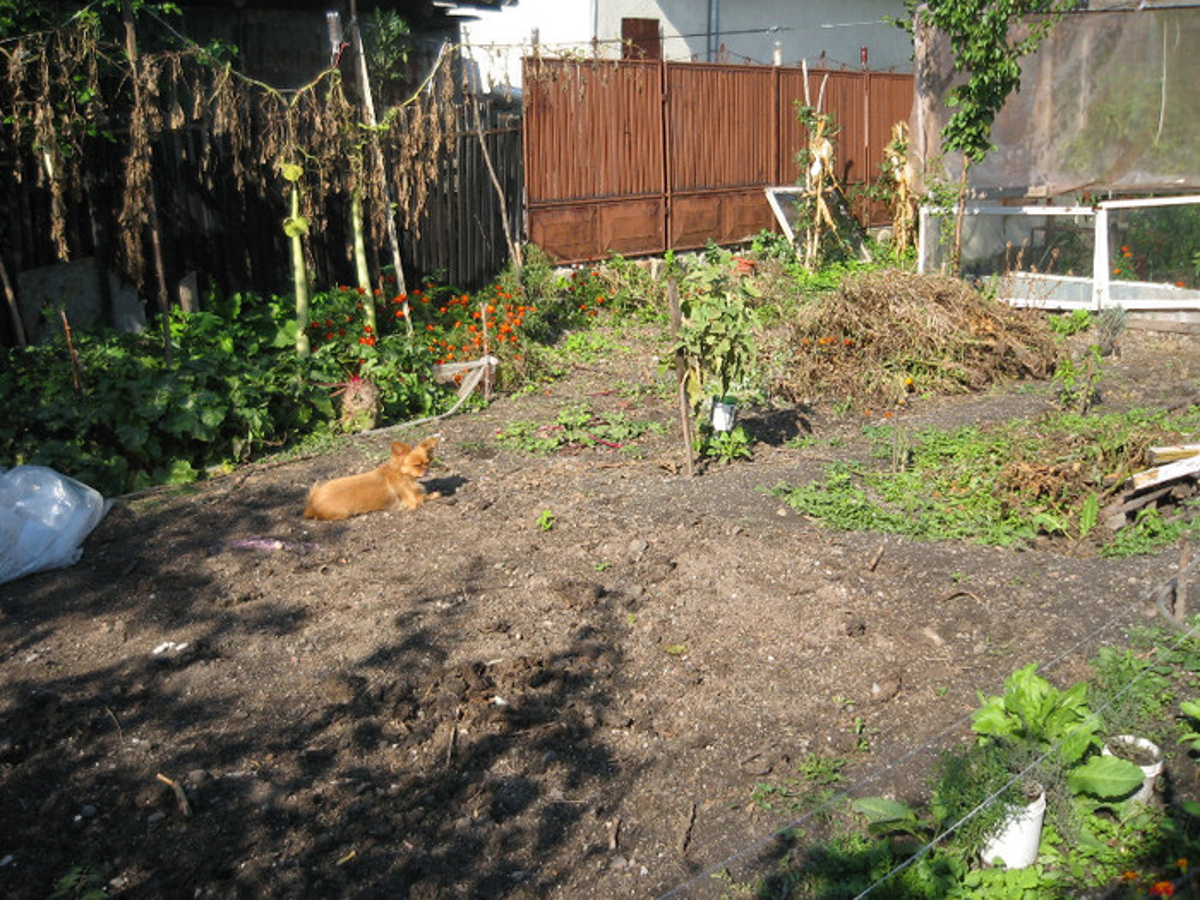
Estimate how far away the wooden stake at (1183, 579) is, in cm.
513.3
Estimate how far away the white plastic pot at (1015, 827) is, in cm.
382.4
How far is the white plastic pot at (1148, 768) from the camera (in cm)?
415.2
